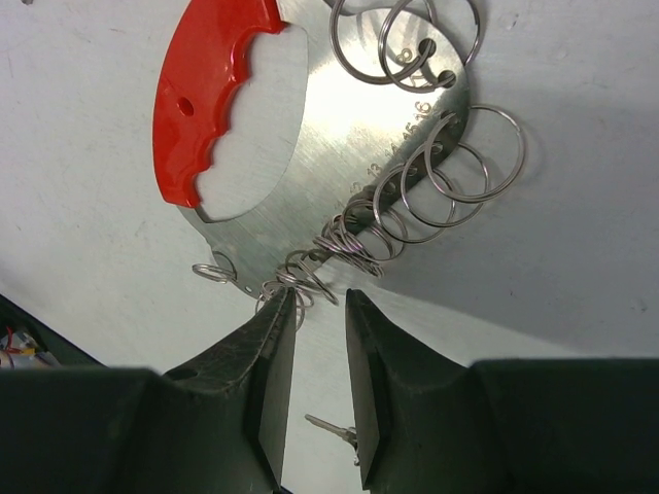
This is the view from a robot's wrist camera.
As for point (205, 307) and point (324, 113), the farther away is point (205, 307).
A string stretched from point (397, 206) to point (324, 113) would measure 0.036 m.
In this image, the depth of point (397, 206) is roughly 0.128 m.
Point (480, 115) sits 0.099 m from the camera.
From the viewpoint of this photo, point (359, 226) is 0.141 m away.
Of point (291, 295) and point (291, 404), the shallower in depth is point (291, 295).
